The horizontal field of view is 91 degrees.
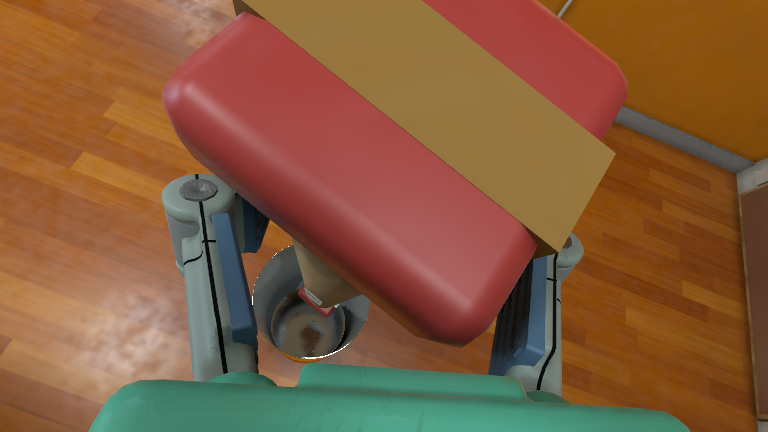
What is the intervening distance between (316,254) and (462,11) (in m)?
0.054

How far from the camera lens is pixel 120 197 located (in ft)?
3.647

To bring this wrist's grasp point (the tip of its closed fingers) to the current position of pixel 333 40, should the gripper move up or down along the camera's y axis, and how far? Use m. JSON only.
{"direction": "up", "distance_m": 0.017}

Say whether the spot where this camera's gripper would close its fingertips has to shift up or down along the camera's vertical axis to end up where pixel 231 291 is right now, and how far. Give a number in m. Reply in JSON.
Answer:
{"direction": "down", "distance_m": 0.027}

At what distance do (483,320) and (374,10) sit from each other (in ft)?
0.190

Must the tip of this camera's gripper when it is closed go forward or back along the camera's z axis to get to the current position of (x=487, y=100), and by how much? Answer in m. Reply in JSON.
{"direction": "back", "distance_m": 0.057}

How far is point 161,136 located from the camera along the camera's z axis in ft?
3.959

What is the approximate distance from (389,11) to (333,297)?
0.656ft

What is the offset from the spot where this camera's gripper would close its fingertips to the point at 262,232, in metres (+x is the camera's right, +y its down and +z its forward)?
(-0.032, 0.018, -0.022)

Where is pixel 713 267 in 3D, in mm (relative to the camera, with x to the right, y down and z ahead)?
(1264, 198, 1455)

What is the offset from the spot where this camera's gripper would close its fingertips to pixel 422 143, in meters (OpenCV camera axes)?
(0.008, 0.002, -0.062)

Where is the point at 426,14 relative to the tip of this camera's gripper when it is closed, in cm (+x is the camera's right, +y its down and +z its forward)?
(1.0, -2.4, -5.5)

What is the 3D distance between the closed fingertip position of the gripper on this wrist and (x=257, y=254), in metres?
1.079

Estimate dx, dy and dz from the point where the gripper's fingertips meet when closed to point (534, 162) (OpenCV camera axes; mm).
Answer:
(29, 4, -59)

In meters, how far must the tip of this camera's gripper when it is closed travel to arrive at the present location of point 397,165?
0.064

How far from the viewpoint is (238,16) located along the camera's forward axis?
6.7cm

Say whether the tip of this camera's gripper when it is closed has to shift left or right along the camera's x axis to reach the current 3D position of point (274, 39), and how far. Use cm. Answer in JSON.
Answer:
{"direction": "left", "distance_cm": 1.7}

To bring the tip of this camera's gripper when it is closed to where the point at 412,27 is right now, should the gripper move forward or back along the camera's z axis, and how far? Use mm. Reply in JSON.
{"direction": "back", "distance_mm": 56}

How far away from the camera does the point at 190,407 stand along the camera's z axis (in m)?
0.039

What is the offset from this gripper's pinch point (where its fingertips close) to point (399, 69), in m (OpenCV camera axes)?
(0.005, -0.012, -0.059)
